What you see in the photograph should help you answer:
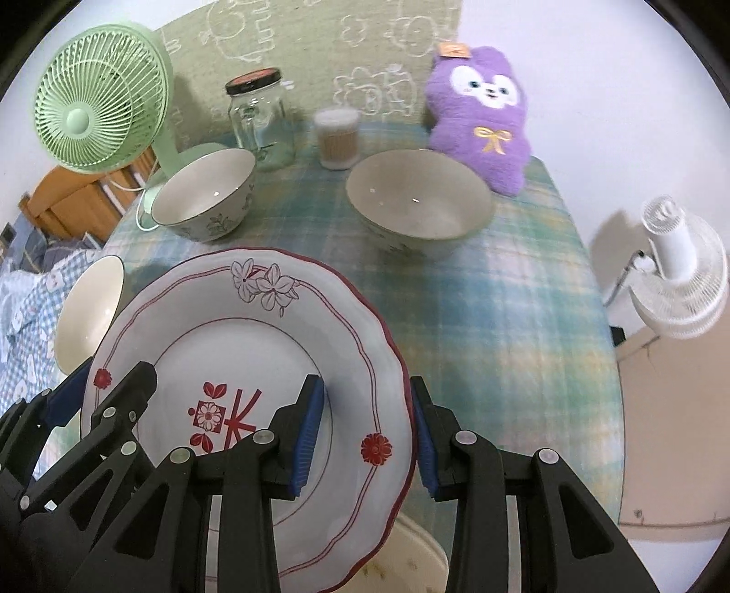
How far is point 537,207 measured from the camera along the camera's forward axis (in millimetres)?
302

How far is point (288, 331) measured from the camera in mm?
138

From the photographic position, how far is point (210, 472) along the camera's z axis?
0.063 metres

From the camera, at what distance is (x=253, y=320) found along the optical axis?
0.143 m

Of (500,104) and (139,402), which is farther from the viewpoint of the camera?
(500,104)

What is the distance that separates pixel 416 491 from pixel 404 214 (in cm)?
23.8

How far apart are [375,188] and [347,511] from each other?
24.3cm

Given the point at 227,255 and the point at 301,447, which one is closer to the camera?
the point at 301,447

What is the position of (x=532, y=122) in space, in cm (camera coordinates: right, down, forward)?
(27.9, -31.4, 32.1)

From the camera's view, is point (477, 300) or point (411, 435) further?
point (477, 300)

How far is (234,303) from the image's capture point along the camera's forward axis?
14.1 cm

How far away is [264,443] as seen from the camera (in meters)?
0.074

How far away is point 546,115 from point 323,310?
48.3cm

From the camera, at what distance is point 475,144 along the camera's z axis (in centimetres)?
26.3

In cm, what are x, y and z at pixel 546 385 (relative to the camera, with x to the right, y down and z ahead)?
(15.8, 6.2, 20.1)

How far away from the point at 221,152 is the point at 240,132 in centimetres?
4.0

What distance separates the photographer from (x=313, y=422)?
9.7 cm

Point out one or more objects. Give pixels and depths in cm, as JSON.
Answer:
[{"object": "plaid tablecloth", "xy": [524, 320], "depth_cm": 23.0}]
